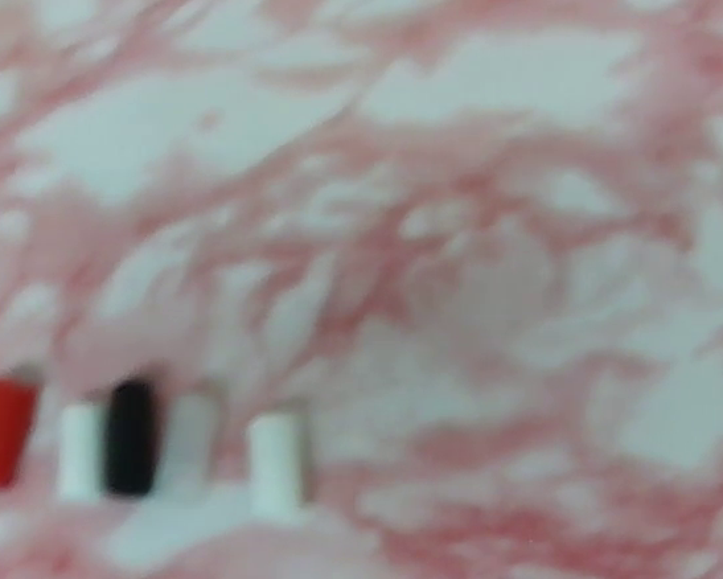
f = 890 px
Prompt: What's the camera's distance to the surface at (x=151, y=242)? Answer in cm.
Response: About 31.3 cm.

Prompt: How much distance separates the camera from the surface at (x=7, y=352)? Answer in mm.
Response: About 302 mm.

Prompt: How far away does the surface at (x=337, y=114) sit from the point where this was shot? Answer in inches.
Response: About 12.8 in.

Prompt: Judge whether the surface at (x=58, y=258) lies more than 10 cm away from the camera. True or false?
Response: True.

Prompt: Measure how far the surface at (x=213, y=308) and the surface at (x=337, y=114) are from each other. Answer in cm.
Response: About 8.7 cm.

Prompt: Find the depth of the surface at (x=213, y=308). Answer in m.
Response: About 0.301 m.

